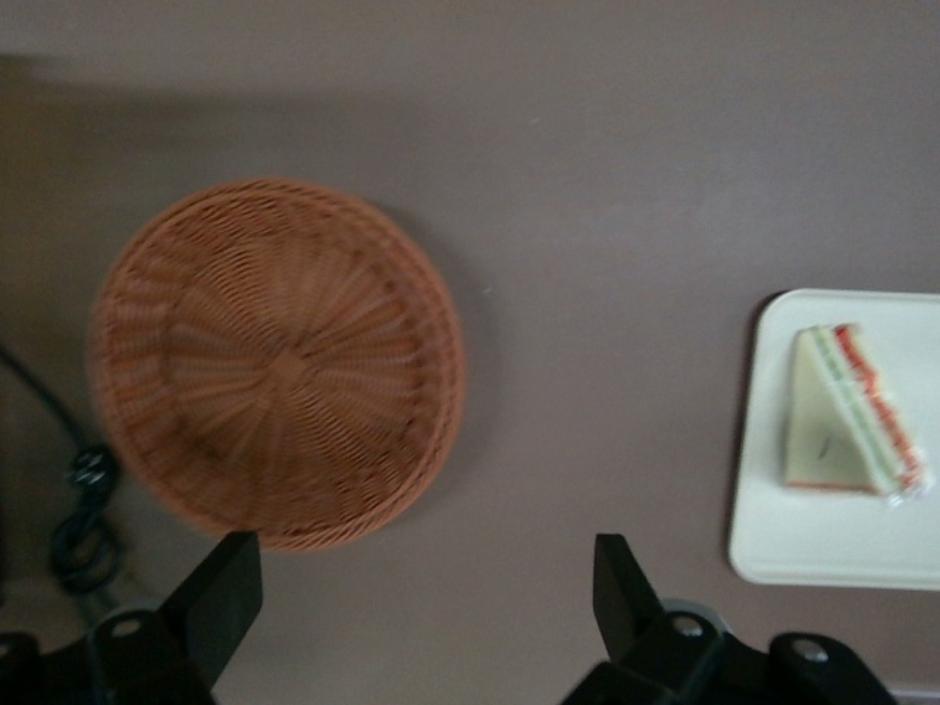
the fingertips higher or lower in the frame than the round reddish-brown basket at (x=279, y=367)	lower
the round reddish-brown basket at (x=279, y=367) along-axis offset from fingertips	320 mm
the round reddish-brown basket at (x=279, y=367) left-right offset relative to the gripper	left: 150 mm
